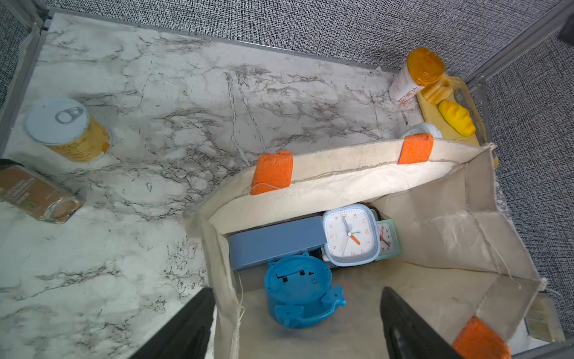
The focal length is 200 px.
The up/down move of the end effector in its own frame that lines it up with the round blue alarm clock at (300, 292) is 170 mm down.
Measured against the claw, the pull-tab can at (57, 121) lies left.
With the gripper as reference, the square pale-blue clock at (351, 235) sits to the right.
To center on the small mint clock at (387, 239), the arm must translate right.
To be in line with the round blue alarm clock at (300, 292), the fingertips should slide 9 mm right.
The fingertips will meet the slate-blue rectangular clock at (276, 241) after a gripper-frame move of 25 mm left, 116 mm down and 164 mm forward.
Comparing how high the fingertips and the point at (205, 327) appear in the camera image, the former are higher.
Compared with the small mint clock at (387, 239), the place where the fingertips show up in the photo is lower.
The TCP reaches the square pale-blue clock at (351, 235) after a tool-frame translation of 94 mm right, 133 mm down and 196 mm forward.
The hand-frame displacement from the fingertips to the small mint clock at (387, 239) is 169 mm right, 162 mm down and 220 mm forward.
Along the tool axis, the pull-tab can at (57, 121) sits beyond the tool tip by 236 mm.
